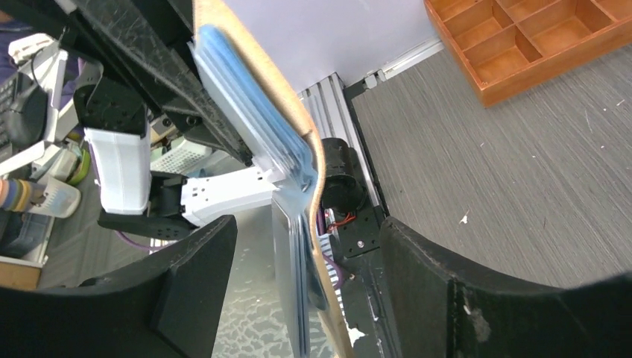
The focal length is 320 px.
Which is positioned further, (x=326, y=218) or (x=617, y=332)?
(x=326, y=218)

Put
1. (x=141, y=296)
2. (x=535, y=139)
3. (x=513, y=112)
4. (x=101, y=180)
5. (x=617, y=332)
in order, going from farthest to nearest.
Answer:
1. (x=513, y=112)
2. (x=535, y=139)
3. (x=101, y=180)
4. (x=141, y=296)
5. (x=617, y=332)

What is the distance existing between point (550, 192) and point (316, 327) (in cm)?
38.2

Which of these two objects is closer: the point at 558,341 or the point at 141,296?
the point at 558,341

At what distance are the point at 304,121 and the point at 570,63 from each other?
526 mm

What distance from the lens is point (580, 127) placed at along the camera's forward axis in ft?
1.40

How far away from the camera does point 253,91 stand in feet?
0.35

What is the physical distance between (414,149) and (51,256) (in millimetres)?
3595

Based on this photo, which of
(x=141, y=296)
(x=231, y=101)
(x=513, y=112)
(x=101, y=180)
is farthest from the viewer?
(x=513, y=112)

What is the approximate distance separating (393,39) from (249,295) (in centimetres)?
59.1

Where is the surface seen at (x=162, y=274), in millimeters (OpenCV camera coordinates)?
(-37, 22, 79)

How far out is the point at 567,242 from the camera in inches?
15.20

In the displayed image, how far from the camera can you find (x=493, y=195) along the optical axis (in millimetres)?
450

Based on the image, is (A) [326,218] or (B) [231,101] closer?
(B) [231,101]

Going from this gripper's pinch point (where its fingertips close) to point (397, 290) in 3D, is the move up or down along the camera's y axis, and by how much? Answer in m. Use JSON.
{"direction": "down", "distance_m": 0.021}

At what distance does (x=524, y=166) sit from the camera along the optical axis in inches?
17.52

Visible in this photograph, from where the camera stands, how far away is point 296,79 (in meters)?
0.72

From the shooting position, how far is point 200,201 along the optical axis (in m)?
0.47

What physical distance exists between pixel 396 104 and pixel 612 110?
0.991ft

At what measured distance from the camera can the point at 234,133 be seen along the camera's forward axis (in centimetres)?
15.7

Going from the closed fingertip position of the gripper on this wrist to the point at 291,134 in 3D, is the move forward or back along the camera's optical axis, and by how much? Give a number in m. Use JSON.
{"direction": "back", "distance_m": 0.039}

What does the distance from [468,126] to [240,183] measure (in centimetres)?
36.6

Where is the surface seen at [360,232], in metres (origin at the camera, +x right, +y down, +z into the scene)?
(0.078, 0.080, 0.523)

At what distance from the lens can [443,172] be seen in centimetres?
50.2

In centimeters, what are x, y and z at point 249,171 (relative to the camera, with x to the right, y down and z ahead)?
(-9.2, -1.7, 47.3)

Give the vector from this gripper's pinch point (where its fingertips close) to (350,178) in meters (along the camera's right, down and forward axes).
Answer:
(0.057, -0.024, 0.298)

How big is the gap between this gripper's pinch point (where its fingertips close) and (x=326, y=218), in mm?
423
